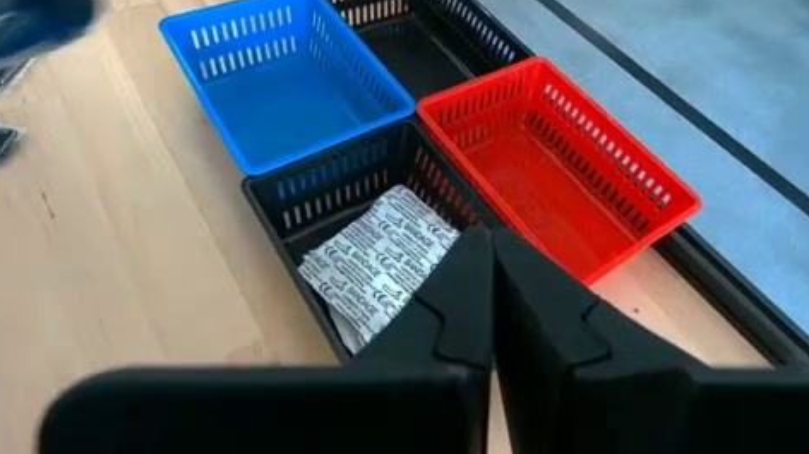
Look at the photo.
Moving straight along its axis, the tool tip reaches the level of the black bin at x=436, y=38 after 40 centimeters.
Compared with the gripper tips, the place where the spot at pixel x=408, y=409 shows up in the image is lower.
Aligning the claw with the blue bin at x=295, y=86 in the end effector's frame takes 12 centimeters to the left and 4 centimeters down.
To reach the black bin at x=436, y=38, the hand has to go left.
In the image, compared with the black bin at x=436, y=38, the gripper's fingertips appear lower.
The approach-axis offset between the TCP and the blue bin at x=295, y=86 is 32 centimeters.
